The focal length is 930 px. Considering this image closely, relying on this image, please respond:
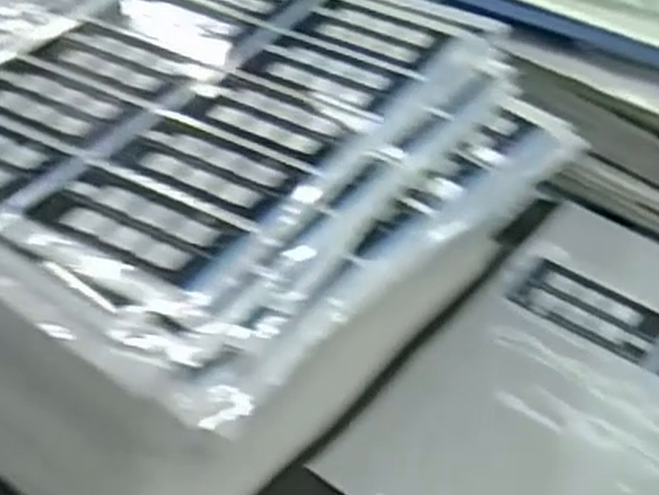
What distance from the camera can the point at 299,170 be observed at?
439 mm

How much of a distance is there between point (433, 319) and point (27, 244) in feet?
0.704

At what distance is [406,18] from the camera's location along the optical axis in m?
0.555

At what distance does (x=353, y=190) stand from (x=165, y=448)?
0.143m

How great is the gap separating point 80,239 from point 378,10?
253 mm

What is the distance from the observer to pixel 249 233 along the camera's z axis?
40.4 centimetres

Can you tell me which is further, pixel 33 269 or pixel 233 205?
pixel 233 205

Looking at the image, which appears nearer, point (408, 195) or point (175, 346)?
point (175, 346)

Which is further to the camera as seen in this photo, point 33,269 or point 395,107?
point 395,107

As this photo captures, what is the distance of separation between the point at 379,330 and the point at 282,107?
12.6 cm

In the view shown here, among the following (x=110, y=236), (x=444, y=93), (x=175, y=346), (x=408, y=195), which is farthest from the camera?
(x=444, y=93)

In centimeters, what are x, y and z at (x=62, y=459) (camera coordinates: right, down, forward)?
(-11.3, 9.0, 39.9)

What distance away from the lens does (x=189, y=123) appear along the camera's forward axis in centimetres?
46.4

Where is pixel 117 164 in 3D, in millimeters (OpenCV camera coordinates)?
(-96, -37, 436)

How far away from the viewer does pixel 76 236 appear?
395 mm

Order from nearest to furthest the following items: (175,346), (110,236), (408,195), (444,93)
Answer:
(175,346) < (110,236) < (408,195) < (444,93)

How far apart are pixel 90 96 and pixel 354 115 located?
13.2cm

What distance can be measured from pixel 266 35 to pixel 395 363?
197 millimetres

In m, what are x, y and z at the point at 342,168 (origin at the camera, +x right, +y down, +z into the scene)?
(0.006, -0.036, 0.442)

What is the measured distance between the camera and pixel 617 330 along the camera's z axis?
0.510 m

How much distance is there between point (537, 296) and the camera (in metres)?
0.531

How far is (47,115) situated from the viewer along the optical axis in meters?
0.468

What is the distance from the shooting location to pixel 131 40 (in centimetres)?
51.9
